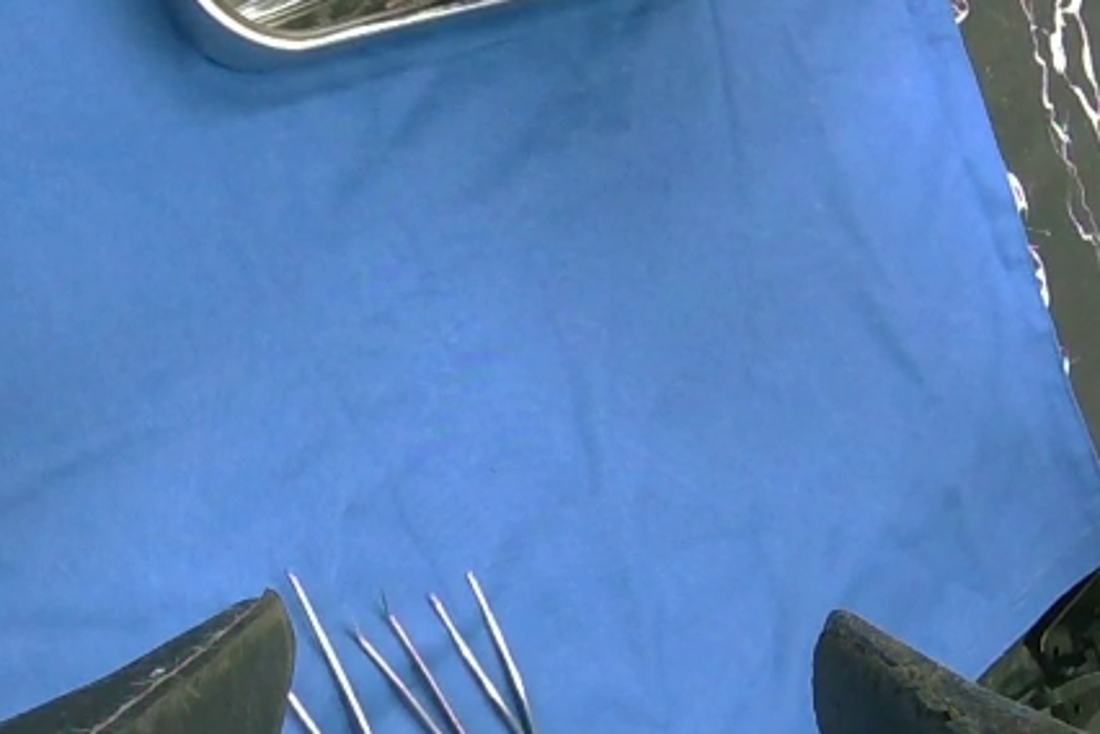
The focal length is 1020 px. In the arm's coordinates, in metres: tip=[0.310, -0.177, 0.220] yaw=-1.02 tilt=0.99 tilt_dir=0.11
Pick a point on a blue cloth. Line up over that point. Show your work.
Blue cloth: pixel (618, 298)
Going straight down, the gripper lands at: (205, 551)
Offset right in the picture ≈ 0.156 m
Offset up in the picture ≈ 0.094 m
Picture right, in the arm's axes = (cos(yaw), sin(yaw)) = (cos(-1.02), sin(-1.02)) = (0.523, -0.852)
Picture up, in the arm's axes = (-sin(yaw), cos(yaw)) = (0.852, 0.523)
Move = offset right * picture right + offset up * picture up = 0.156 * (0.523, -0.852) + 0.094 * (0.852, 0.523) = (0.162, -0.084) m
New position = tip + move = (0.310, -0.177) + (0.162, -0.084) = (0.472, -0.261) m
Distance to move = sqrt(0.162^2 + (-0.084)^2) = 0.182 m
Lined up before moving (within 0.02 m)? 0.182 >= 0.02, so no
